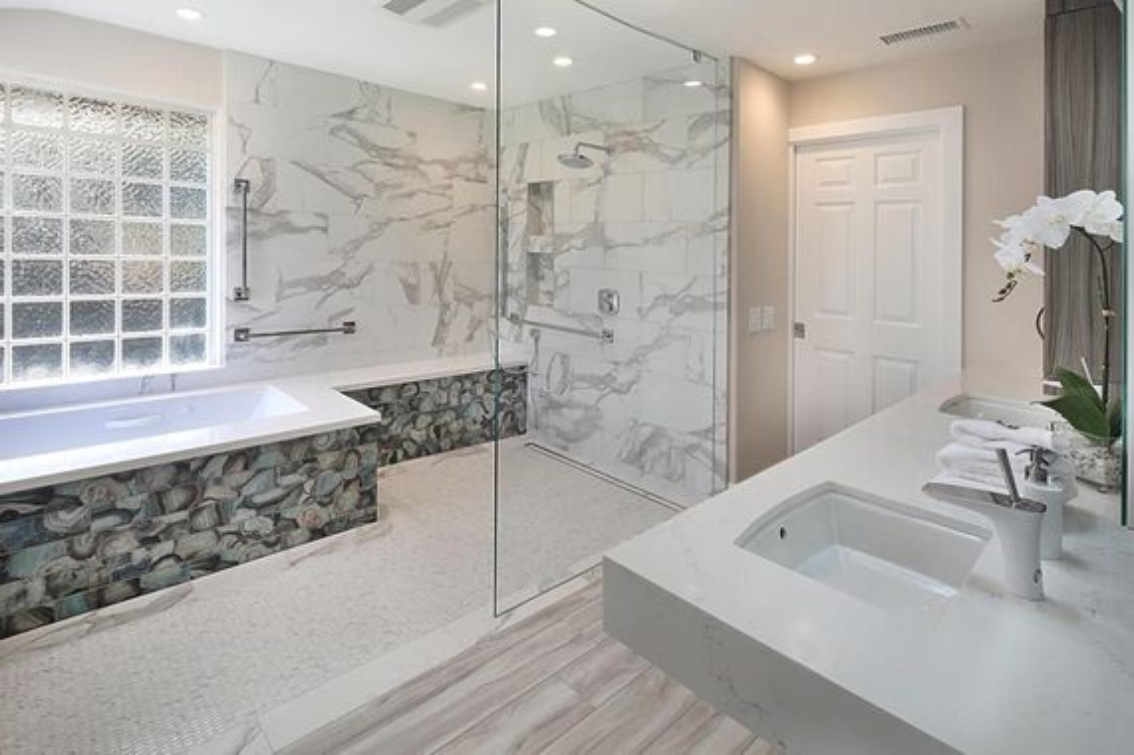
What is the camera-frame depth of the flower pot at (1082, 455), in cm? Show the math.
Edge pixels: (1051, 426), (1121, 450)
Actual size parallel to the image plane: about 15.7 cm
Apparent size = sqrt((1121 - 1051)^2 + (450 - 426)^2) = 74 px
Focal length: about 640 px
Depth = focal length * actual size / apparent size = 640 * 15.7 / 74 = 135.8 cm
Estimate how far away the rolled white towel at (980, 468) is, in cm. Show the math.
Edge pixels: (936, 459), (1023, 472)
Actual size parallel to the image plane: about 19.2 cm
Apparent size = sqrt((1023 - 936)^2 + (472 - 459)^2) = 88 px
Depth = focal length * actual size / apparent size = 640 * 19.2 / 88 = 139.6 cm
